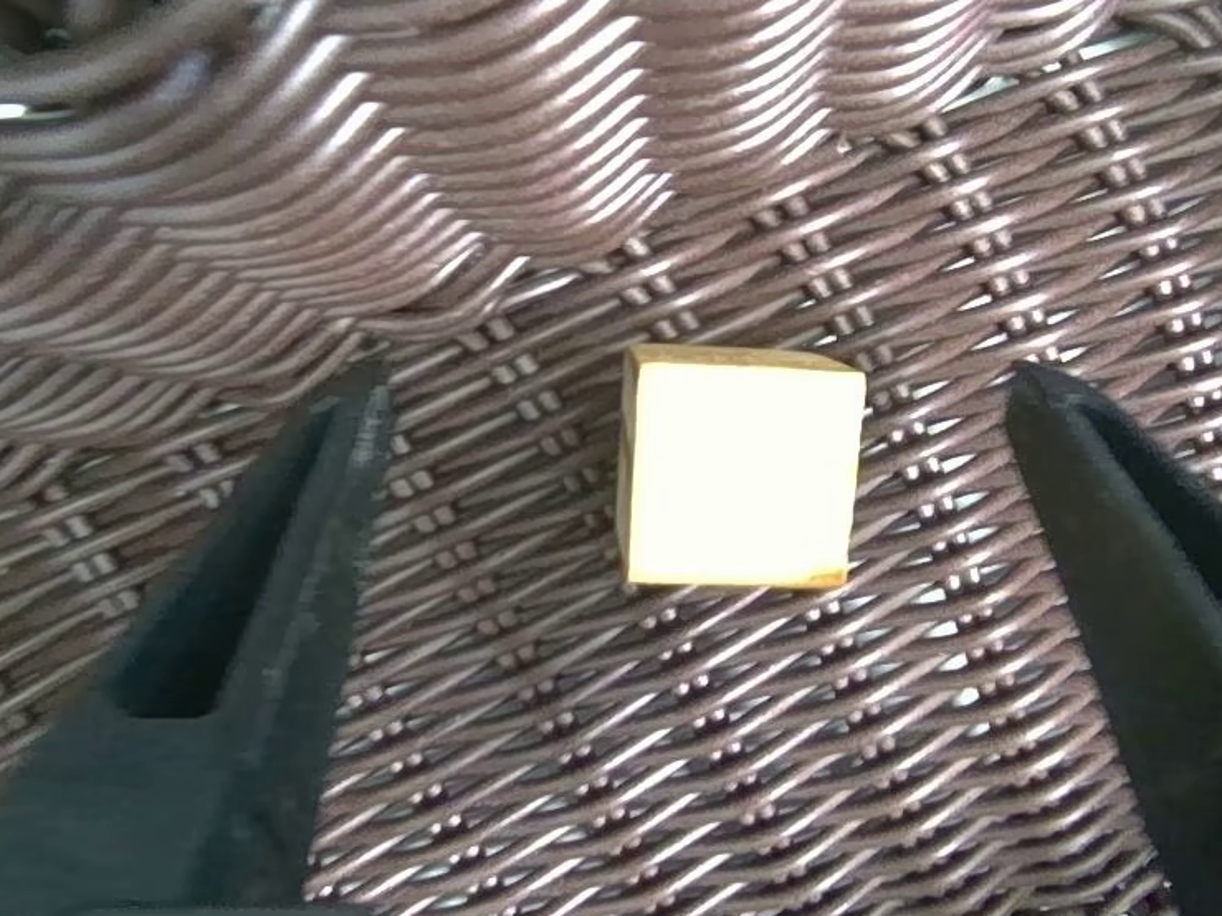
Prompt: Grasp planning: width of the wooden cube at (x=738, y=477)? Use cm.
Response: 2.7 cm

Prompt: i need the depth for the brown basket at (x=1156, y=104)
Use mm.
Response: 143 mm

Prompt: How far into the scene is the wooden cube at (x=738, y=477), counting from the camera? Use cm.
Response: 12.3 cm

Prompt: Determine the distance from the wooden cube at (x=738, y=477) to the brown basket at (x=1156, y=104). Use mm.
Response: 80 mm

